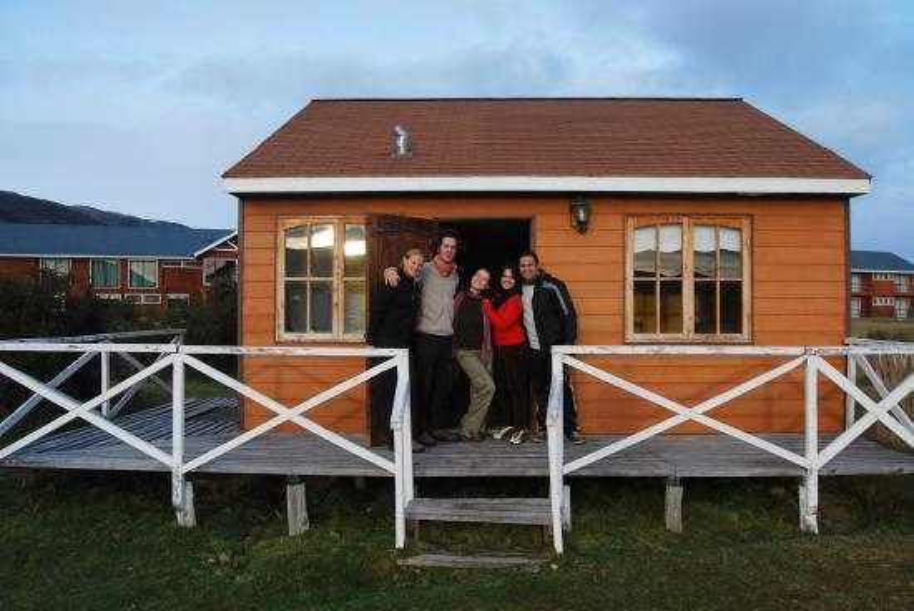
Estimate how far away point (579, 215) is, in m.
6.266
